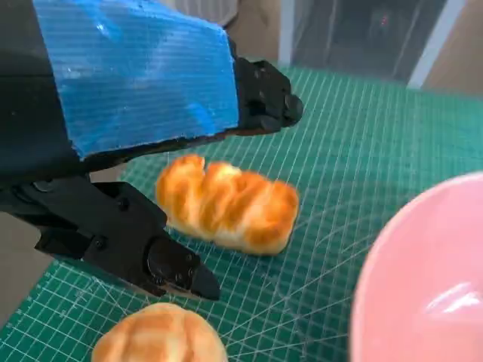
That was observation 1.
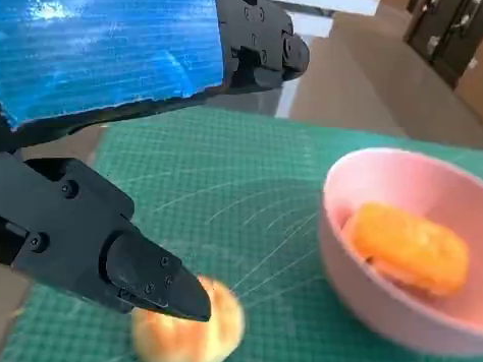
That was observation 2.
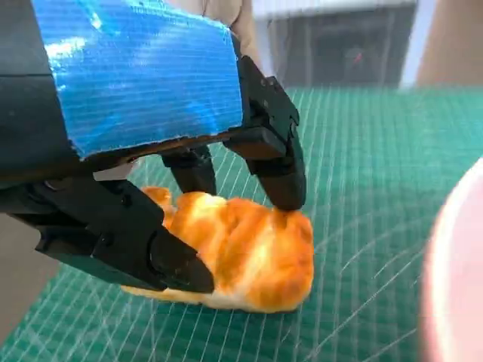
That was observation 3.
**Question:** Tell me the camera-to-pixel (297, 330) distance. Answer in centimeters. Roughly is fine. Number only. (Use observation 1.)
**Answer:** 20

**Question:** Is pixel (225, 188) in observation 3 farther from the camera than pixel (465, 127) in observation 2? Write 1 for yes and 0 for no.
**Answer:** 0

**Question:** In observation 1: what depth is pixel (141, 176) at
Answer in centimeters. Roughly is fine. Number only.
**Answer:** 28

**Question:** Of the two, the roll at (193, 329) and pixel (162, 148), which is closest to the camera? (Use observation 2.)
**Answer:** roll at (193, 329)

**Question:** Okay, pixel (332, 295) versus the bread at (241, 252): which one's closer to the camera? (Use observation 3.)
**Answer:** bread at (241, 252)

